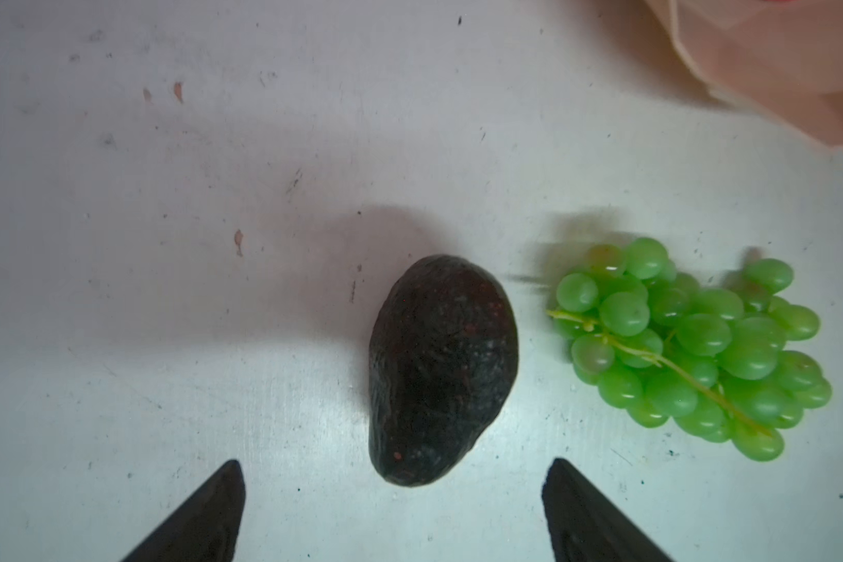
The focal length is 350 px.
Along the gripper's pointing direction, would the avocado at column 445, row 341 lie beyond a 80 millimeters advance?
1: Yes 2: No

2

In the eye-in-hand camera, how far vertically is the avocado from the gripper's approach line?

Up 16 millimeters.

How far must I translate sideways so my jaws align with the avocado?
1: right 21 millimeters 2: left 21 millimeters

1

